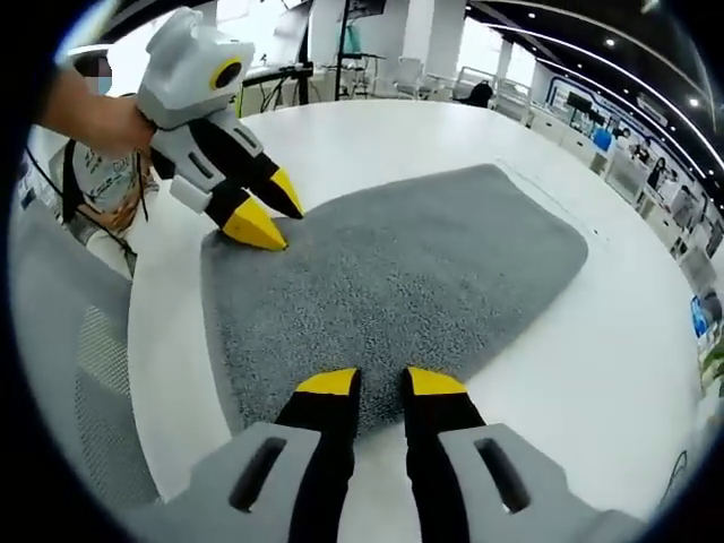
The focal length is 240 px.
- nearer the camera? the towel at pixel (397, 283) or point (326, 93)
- The towel at pixel (397, 283).
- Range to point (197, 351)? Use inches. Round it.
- 5 inches.
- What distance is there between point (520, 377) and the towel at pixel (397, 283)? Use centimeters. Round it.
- 11 centimeters.
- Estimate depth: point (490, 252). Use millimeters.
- 186 millimeters.
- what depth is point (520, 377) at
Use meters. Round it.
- 0.13 meters.
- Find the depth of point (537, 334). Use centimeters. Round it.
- 15 centimeters.
